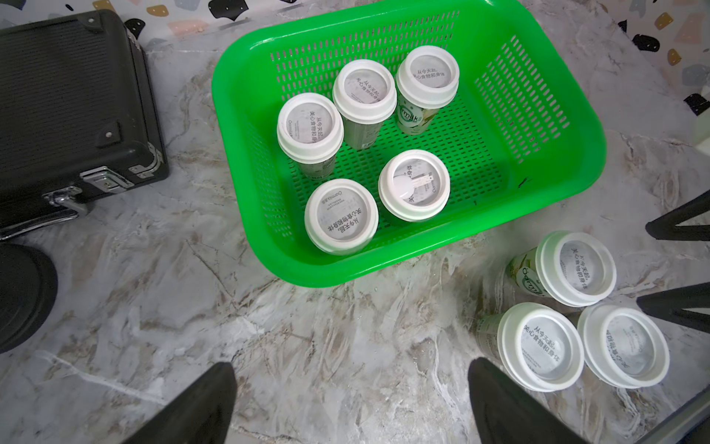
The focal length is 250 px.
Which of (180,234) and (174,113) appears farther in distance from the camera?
(174,113)

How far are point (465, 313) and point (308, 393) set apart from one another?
0.647 ft

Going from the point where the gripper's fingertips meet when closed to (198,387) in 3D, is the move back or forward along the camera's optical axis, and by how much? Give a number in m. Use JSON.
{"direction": "back", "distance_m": 0.017}

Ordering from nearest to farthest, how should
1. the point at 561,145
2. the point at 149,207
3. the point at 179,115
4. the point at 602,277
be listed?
the point at 602,277, the point at 561,145, the point at 149,207, the point at 179,115

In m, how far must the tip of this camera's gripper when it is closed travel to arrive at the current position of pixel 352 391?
0.208

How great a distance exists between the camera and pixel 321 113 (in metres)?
0.258

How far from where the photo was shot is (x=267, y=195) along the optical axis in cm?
25.2

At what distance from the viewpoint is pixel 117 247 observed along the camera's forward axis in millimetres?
294

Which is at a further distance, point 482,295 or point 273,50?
point 482,295

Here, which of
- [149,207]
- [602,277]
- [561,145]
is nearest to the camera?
[602,277]

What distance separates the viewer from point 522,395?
72mm

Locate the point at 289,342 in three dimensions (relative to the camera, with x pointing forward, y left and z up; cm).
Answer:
(27.9, 6.8, -11.8)

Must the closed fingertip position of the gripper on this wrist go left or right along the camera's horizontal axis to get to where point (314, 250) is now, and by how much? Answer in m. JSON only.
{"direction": "left", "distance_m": 0.043}

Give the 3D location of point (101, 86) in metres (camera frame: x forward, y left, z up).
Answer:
(0.278, 0.278, 0.150)

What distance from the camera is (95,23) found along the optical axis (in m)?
0.294

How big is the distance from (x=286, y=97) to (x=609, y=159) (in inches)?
18.43

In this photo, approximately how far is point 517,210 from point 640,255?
0.853ft

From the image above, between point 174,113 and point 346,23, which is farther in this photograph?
point 174,113

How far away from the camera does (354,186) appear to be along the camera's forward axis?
24.3cm

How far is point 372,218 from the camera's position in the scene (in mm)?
236

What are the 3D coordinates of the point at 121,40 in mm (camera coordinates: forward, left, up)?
(301, 278, 215)

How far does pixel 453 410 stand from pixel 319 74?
0.395 metres

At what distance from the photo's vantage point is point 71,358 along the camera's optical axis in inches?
10.32

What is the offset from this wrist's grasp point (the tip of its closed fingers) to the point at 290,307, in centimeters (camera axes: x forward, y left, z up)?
(19.3, 7.0, -3.4)

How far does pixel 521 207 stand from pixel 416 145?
162 millimetres

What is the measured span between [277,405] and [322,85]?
0.353m

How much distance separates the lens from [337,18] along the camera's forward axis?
0.271m
